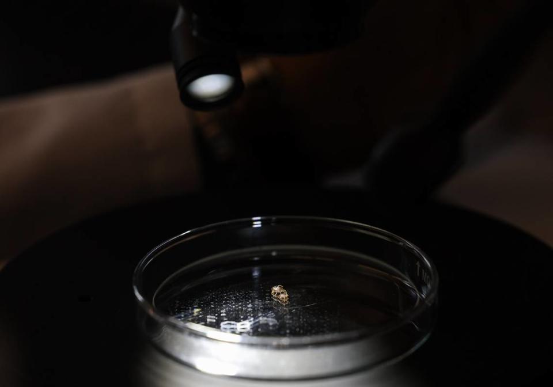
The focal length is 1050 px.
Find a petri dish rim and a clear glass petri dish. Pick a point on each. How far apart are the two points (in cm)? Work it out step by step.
Petri dish rim: pixel (282, 340), depth ≈ 29.3 cm
Clear glass petri dish: pixel (294, 327), depth ≈ 32.2 cm
Difference across the image ≈ 0.4 cm
Depth difference = 32.2 - 29.3 = 2.9 cm
Total distance = sqrt(difference across the image^2 + depth difference^2) = sqrt(0.4^2 + 2.9^2) = 2.9 cm
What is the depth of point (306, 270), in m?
0.366
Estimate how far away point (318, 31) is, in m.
0.332
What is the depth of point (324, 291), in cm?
34.8
